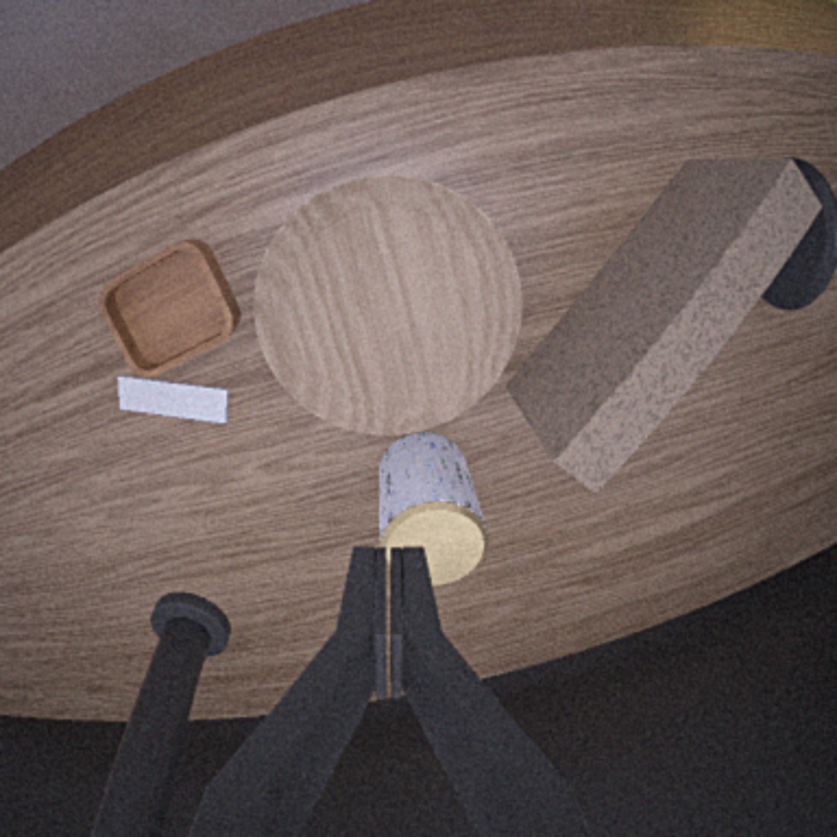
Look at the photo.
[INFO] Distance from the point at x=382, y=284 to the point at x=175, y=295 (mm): 159
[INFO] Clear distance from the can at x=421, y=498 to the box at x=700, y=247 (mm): 63
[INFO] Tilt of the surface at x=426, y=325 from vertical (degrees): 90
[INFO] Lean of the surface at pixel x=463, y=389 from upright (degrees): 61
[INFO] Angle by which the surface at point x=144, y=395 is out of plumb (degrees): 90
